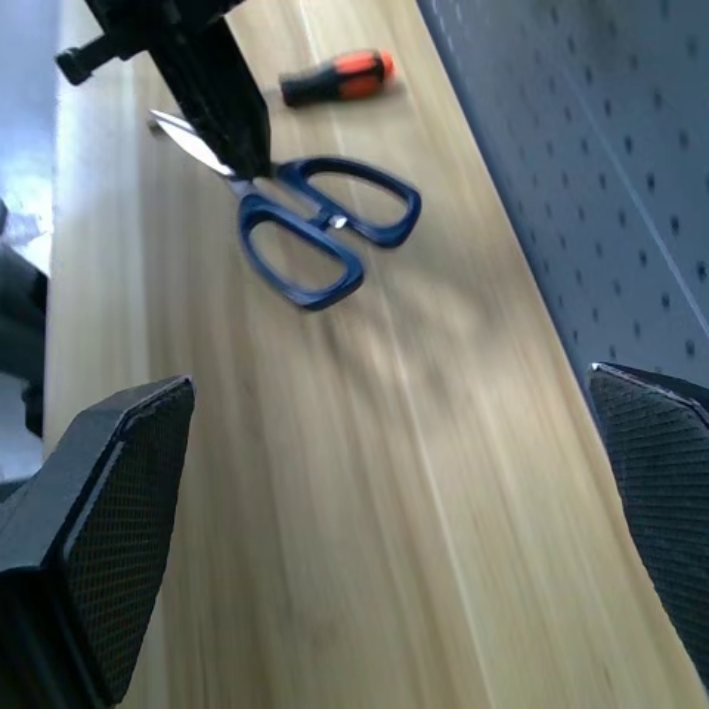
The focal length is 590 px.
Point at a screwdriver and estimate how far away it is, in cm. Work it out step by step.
Pixel: (336, 77)
Edge pixels: (281, 85), (393, 70)
Apparent size = sqrt((393 - 281)^2 + (85 - 70)^2) = 113 px
True size: about 8.5 cm
Distance = focal length * true size / apparent size = 590 * 8.5 / 113 = 44.4 cm
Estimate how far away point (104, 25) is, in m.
0.252
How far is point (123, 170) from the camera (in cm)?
37.6
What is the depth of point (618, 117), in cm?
28.2
